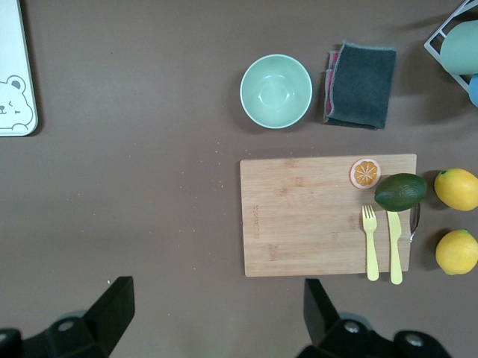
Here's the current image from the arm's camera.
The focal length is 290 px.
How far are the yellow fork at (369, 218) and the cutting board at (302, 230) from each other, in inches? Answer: Straight line: 5.0 in.
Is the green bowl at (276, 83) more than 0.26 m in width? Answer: nope
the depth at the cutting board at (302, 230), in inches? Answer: The depth is 22.3 in.
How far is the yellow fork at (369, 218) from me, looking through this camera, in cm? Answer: It's 54.8 cm away.
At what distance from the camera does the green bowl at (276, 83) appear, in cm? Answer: Depth: 51.3 cm.
